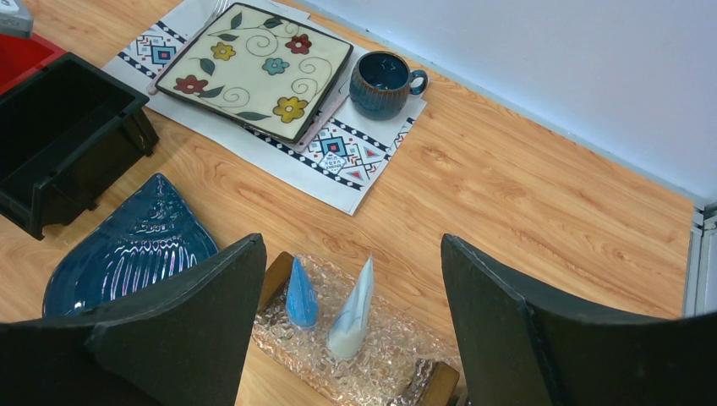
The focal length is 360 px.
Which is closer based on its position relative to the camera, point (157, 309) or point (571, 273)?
point (157, 309)

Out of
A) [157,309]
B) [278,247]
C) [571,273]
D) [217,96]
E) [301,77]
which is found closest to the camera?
[157,309]

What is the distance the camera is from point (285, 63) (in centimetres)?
54.0

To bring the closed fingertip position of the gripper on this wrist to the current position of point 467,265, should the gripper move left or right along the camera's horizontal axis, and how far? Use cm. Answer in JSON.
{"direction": "right", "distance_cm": 4.2}

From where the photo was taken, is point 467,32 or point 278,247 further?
point 467,32

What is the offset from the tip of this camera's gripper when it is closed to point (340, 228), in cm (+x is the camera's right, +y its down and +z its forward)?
(-1.2, 1.6, 29.3)

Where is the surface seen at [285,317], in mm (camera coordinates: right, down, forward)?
(-66, 110, 342)

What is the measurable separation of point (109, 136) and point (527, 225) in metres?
0.508

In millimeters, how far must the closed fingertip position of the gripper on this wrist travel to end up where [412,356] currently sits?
279

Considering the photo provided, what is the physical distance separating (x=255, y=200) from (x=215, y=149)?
0.094 metres

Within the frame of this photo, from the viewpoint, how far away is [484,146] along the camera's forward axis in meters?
0.528

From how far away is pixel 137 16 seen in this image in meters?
0.568

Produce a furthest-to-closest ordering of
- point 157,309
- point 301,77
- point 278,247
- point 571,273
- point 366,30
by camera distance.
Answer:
1. point 366,30
2. point 301,77
3. point 571,273
4. point 278,247
5. point 157,309

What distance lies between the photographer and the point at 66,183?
364 mm

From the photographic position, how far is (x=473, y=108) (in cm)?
56.0

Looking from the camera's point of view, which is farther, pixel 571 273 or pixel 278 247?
pixel 571 273

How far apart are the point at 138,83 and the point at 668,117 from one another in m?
0.731

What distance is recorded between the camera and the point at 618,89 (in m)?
0.496

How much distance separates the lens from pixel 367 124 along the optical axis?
0.518 metres

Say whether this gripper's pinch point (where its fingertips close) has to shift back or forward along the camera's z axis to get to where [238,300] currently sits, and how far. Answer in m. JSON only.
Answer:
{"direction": "back", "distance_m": 0.034}

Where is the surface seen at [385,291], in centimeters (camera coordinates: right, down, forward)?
(3.4, 10.3, 41.3)

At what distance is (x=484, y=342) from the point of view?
0.328 feet

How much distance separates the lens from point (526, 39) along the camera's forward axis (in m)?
0.511

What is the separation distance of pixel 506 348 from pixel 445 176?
42.4 cm

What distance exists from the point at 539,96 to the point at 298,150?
38.4 cm

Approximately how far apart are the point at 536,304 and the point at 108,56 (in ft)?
2.108

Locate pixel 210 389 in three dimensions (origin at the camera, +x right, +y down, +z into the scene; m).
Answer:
(-0.038, 0.049, 0.094)
